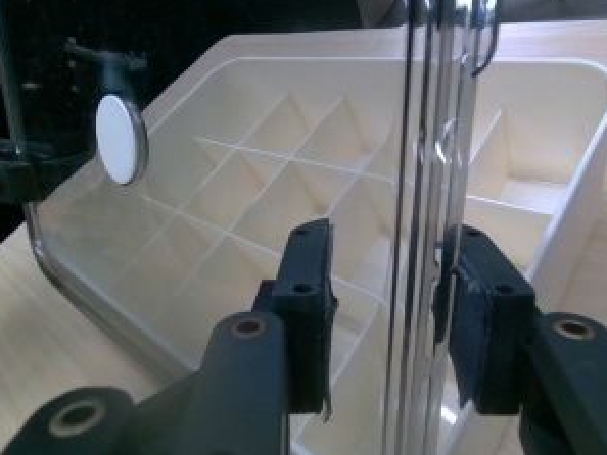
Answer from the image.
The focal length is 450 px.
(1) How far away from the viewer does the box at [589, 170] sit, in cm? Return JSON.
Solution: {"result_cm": 16.3}
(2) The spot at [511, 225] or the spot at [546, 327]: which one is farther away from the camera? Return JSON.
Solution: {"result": "spot at [511, 225]"}
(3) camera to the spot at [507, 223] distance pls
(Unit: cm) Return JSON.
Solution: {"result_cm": 19.7}
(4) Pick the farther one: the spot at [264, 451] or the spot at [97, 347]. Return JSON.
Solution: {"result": "spot at [97, 347]"}
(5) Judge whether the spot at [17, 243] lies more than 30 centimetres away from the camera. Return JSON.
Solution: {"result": true}
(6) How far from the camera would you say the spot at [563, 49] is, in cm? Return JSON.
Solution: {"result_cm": 30.8}
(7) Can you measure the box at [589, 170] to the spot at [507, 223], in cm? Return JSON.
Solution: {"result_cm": 4.3}
